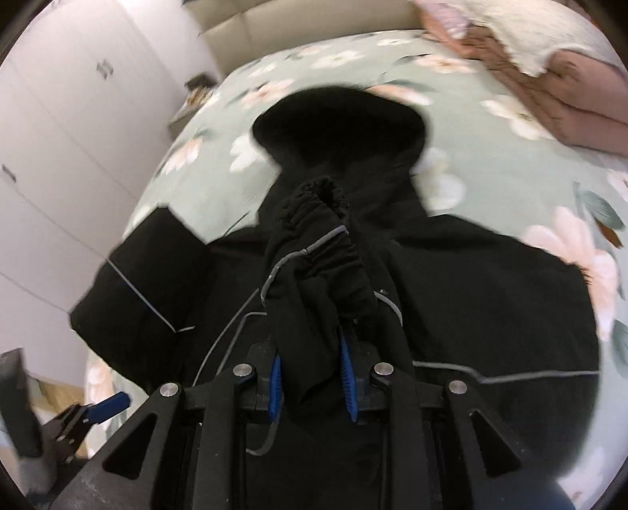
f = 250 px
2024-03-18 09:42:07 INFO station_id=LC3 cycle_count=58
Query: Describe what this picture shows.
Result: A robotic gripper is holding bunched-up fabric of a black hooded garment laid out on a bed with a floral cover.
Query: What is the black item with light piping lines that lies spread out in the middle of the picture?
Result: A hooded jacket
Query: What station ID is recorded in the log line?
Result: The recorded station ID is LC3.
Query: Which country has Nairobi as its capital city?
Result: Nairobi is the capital city of Kenya.
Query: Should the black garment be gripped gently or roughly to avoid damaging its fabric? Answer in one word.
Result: Gently
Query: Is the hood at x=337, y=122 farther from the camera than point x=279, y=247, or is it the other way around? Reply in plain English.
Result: In terms of distance to the camera, between the hood at x=337, y=122 and point x=279, y=247 the larger belongs to the hood at x=337, y=122.
